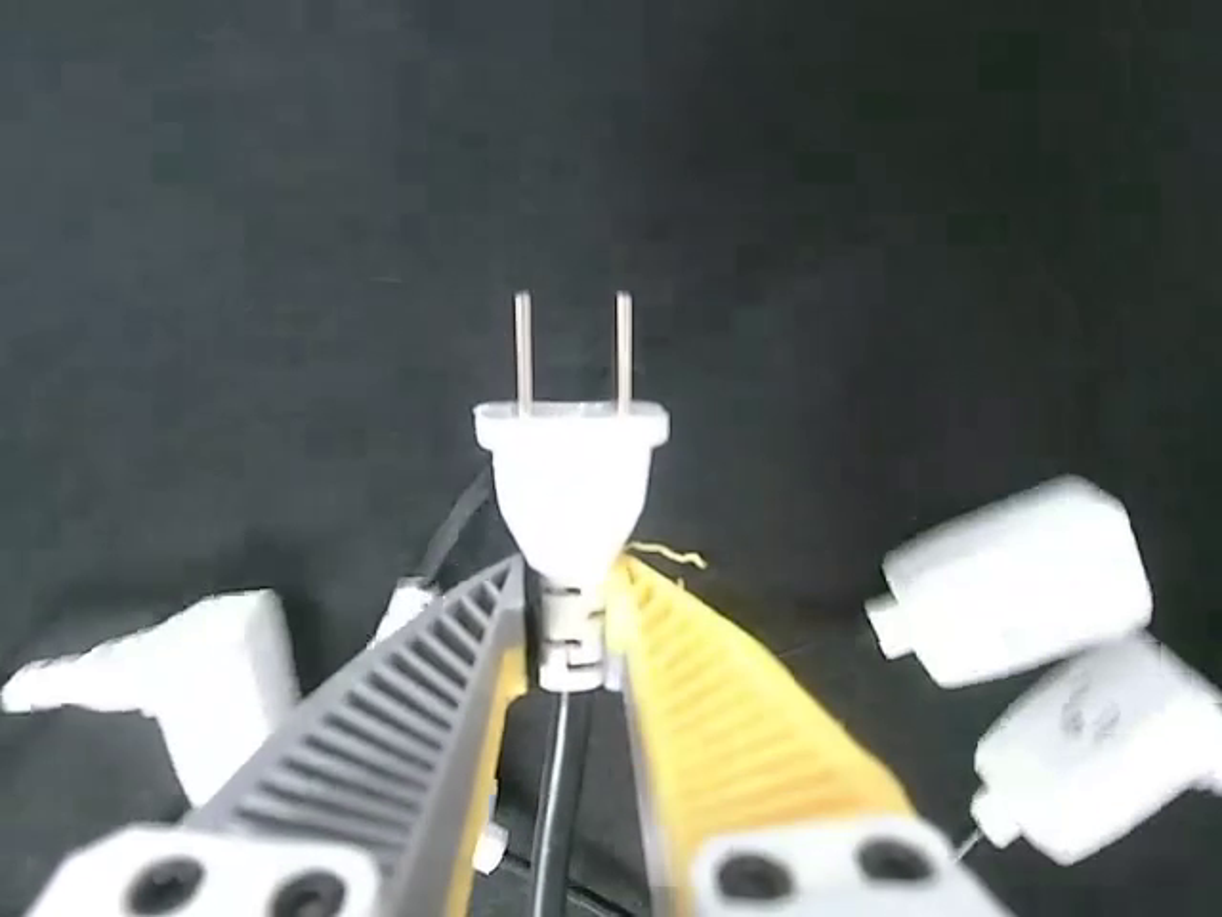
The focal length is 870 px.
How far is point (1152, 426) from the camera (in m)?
0.193
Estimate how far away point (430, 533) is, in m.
0.211
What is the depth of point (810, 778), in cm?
8.8
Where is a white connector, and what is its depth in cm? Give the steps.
Position in the image: (1028, 581)
Endpoints: (978, 511), (1033, 666)
Size in the image = √((1033 − 978)² + (666 − 511)²) = 164 px
True size ≈ 3.4 cm
Depth = focal length × true size / size in the image = 870 × 3.4 / 164 = 18.0 cm
